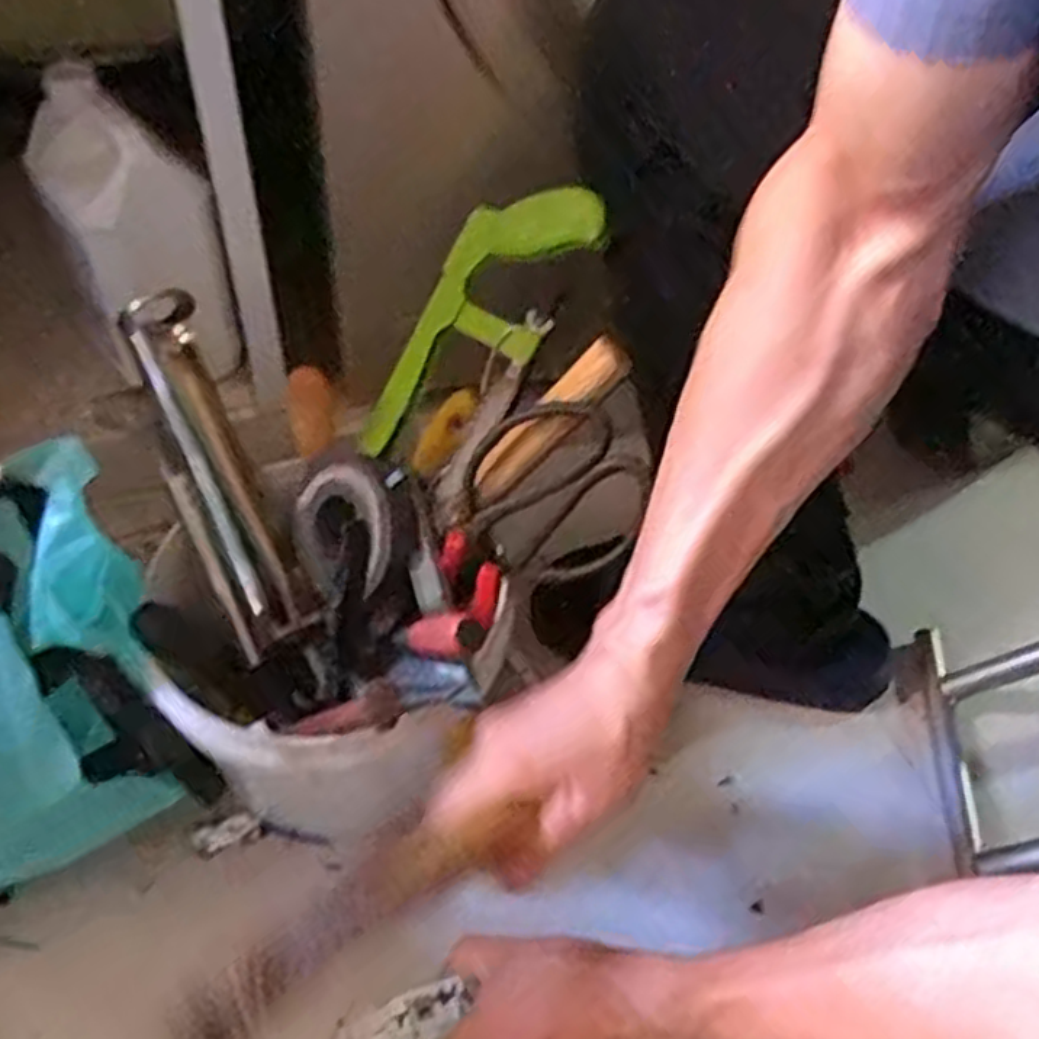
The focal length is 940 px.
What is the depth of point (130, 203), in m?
0.706
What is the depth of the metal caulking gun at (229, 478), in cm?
64.4
